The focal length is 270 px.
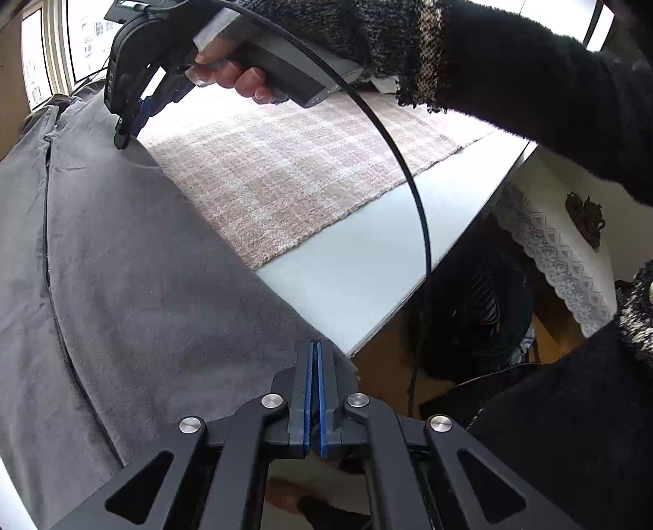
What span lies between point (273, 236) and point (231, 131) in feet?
0.46

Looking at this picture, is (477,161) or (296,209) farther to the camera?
(477,161)

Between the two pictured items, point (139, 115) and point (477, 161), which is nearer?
point (139, 115)

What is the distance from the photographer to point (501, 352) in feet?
1.76

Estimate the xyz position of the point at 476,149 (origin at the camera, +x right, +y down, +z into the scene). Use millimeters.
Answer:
(222, -171, 321)

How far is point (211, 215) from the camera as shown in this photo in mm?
163

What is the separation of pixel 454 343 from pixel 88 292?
0.66 meters

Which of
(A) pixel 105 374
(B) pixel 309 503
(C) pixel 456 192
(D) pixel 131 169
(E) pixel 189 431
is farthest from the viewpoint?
(B) pixel 309 503

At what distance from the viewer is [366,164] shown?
22.7 centimetres

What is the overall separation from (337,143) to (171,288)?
0.642 ft

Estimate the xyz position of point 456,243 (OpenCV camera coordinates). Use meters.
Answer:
(0.108, -0.019, 0.201)

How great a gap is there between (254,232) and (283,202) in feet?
0.11

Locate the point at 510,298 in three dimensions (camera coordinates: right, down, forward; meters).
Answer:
(0.482, 0.081, 0.571)

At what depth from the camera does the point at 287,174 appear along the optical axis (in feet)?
0.65

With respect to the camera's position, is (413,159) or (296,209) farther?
(413,159)

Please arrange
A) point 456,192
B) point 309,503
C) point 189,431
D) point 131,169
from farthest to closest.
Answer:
point 309,503 → point 456,192 → point 131,169 → point 189,431

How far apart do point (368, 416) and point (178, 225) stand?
5.76 inches

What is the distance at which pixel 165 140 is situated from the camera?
0.20 meters

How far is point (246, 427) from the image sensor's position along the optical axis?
5.9cm

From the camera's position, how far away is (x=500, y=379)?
19.55 inches

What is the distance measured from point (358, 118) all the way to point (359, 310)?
0.24 m

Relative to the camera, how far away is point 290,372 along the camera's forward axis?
3.72 inches

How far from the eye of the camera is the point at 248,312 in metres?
0.13
